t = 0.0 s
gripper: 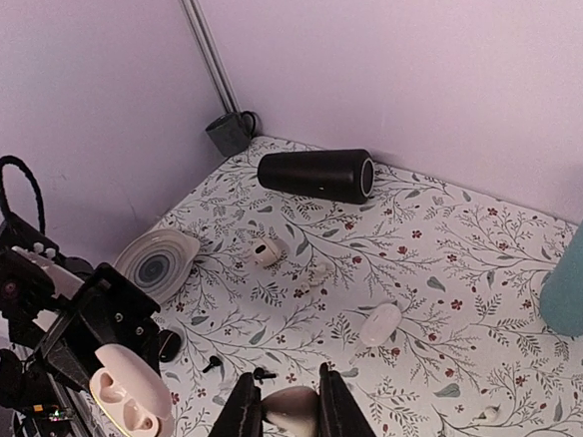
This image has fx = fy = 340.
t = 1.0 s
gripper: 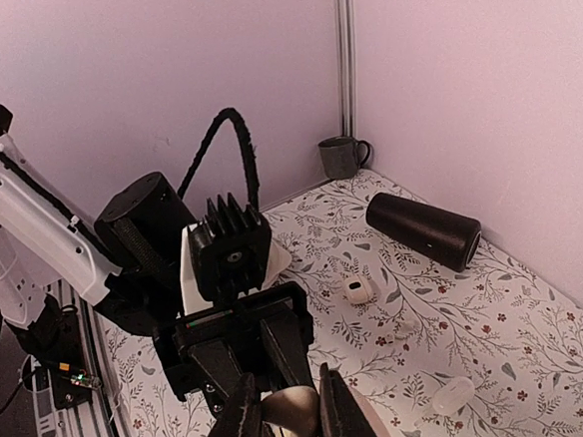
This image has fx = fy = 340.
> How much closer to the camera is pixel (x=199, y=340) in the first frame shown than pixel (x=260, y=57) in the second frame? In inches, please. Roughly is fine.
6 inches
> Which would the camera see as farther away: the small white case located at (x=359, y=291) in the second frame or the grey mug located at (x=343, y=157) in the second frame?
The grey mug
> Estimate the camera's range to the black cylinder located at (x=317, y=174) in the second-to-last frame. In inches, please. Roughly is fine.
Approximately 23 inches
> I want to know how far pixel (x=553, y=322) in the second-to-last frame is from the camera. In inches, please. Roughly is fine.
Approximately 13 inches
